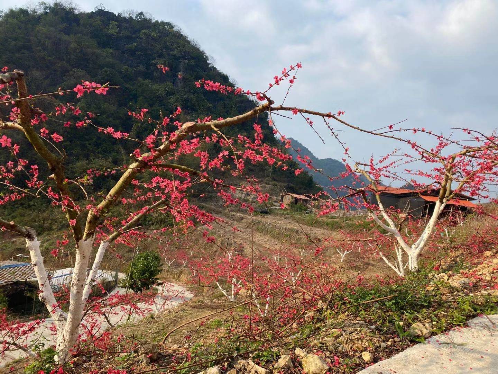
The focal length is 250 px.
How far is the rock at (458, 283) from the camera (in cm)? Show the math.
Opposite edges: (449, 283), (469, 281)
Actual size: about 28.5 cm
Apparent size = sqrt((469 - 449)^2 + (283 - 281)^2) = 20 px
Depth = focal length * actual size / apparent size = 250 * 28.5 / 20 = 356.2 cm
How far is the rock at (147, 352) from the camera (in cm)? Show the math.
Opposite edges: (138, 352), (158, 352)
Actual size: about 21.0 cm
Apparent size = 158 - 138 = 20 px
Depth = focal length * actual size / apparent size = 250 * 21.0 / 20 = 262.5 cm
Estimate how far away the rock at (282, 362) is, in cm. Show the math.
Opposite edges: (274, 365), (291, 365)
Actual size: about 14.8 cm
Apparent size = 291 - 274 = 17 px
Depth = focal length * actual size / apparent size = 250 * 14.8 / 17 = 217.6 cm
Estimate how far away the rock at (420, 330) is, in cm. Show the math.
Opposite edges: (410, 326), (431, 332)
Actual size: about 20.7 cm
Apparent size = sqrt((431 - 410)^2 + (332 - 326)^2) = 22 px
Depth = focal length * actual size / apparent size = 250 * 20.7 / 22 = 235.2 cm
